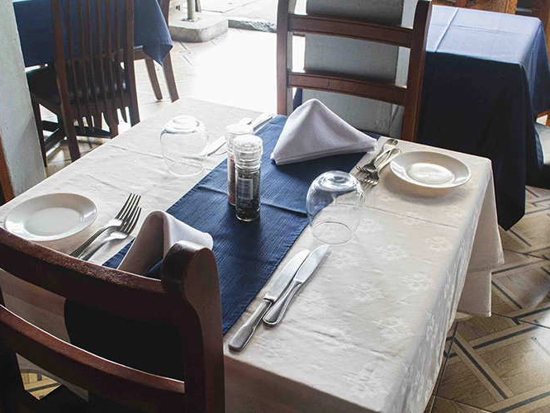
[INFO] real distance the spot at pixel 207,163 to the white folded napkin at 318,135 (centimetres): 23
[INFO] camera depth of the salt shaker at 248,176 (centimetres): 162
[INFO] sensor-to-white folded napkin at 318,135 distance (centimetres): 187
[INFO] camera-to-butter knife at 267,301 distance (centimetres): 146
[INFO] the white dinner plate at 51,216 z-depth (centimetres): 166
